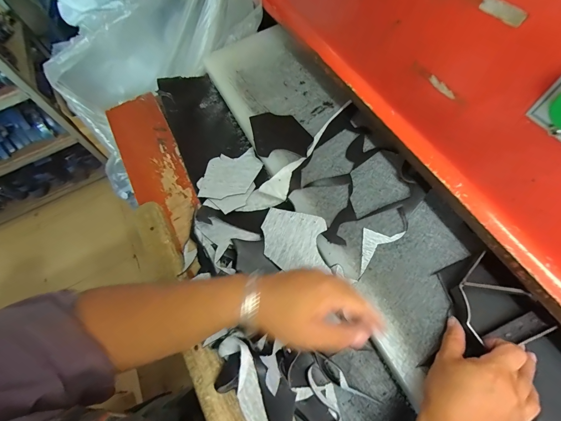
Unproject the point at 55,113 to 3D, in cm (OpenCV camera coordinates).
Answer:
(-100.4, -43.2, 125.7)

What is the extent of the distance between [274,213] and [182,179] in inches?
7.69

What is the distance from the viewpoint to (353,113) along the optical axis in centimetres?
53.0

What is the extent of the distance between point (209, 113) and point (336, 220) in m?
0.38

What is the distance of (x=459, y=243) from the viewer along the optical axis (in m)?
0.42

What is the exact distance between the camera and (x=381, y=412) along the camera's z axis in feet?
1.22

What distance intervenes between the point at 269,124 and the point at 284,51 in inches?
8.14

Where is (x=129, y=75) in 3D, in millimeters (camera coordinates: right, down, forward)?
(-474, -426, 887)

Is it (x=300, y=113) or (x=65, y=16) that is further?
(x=65, y=16)

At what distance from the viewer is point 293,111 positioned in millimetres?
555

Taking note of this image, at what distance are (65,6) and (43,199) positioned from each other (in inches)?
36.39

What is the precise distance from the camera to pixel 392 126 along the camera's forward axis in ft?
1.42

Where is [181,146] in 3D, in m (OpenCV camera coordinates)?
(-0.203, -0.131, 0.575)

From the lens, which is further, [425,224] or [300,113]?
[300,113]

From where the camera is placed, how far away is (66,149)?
54.31 inches

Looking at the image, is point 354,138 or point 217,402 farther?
point 354,138

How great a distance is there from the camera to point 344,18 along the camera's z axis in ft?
1.48

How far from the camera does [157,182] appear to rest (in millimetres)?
525

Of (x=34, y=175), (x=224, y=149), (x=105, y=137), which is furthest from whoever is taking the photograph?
(x=34, y=175)

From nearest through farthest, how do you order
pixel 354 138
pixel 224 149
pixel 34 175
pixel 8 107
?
pixel 354 138, pixel 224 149, pixel 8 107, pixel 34 175

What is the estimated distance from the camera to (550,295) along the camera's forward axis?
318 millimetres

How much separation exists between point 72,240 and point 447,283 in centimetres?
174.9

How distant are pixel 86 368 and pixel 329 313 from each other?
0.23 metres
